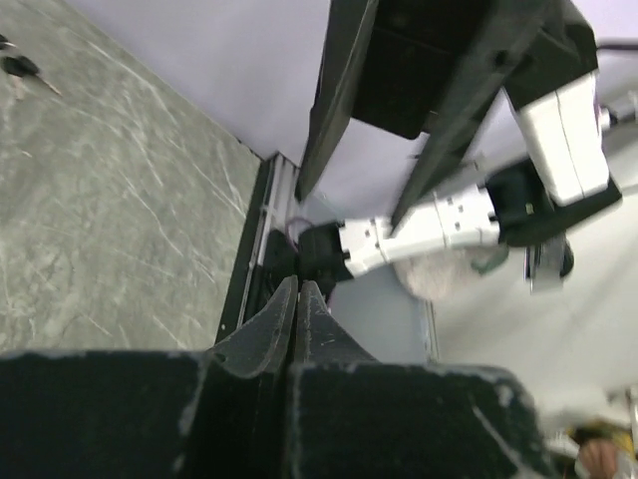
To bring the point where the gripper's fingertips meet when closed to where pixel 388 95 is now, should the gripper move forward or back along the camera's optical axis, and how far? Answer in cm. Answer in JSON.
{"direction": "forward", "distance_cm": 4.8}

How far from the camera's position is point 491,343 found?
1.584 m

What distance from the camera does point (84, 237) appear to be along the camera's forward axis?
42.6 cm

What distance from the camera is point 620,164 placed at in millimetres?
809

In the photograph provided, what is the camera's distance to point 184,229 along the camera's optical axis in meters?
0.535

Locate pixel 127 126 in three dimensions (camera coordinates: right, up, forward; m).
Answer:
(-0.261, 0.158, 0.530)

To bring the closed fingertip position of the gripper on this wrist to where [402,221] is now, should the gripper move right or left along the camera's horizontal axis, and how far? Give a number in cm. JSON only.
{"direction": "right", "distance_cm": 4.1}

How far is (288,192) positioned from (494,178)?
39.1 cm

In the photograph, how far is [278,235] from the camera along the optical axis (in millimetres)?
674

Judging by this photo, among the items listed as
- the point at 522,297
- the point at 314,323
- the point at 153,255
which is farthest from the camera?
the point at 522,297

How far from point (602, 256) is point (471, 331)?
21.61 inches

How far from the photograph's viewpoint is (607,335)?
1449 millimetres

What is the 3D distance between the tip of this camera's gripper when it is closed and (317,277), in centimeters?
38.3

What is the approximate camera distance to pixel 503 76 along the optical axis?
0.531 feet

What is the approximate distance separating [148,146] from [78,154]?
4.00 inches

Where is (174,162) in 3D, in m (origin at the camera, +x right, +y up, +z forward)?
(-0.209, 0.117, 0.571)

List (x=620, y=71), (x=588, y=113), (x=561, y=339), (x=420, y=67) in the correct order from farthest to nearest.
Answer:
(x=561, y=339)
(x=620, y=71)
(x=588, y=113)
(x=420, y=67)

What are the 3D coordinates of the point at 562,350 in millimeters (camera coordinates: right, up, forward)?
(996, -442, 1571)

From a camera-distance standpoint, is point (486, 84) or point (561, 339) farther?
point (561, 339)

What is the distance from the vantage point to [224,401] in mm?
44

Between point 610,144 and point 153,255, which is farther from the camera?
point 610,144

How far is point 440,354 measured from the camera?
96.7 centimetres

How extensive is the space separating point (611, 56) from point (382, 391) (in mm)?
817

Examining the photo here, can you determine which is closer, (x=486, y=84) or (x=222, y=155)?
(x=486, y=84)

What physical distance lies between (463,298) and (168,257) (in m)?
1.113

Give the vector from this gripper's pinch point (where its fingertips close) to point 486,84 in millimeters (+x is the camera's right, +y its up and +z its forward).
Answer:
(73, 80, 4)

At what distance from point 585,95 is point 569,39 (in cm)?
6.6
